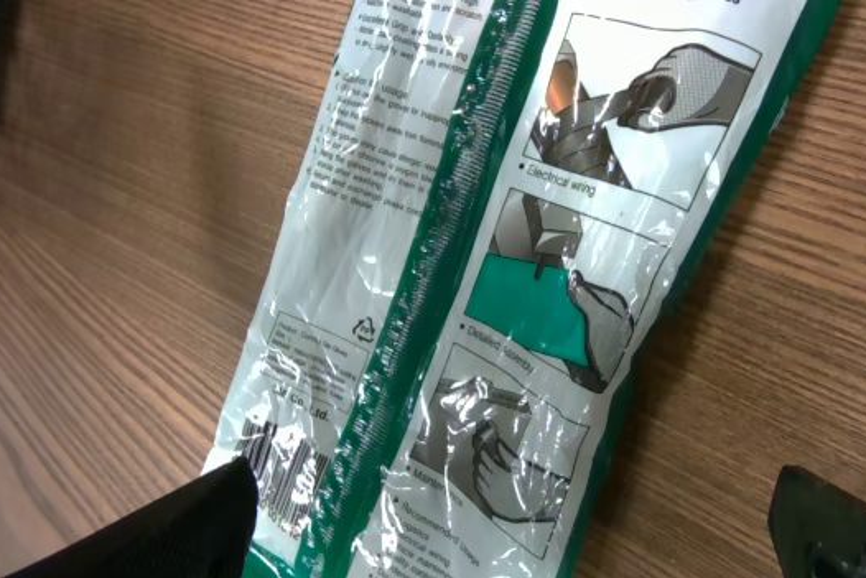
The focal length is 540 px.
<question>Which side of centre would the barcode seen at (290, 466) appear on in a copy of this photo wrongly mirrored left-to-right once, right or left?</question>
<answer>Right.</answer>
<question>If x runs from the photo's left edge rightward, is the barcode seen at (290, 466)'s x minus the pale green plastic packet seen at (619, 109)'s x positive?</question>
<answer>No.</answer>
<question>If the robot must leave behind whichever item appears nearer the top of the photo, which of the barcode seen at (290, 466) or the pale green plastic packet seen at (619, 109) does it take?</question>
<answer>The barcode.</answer>
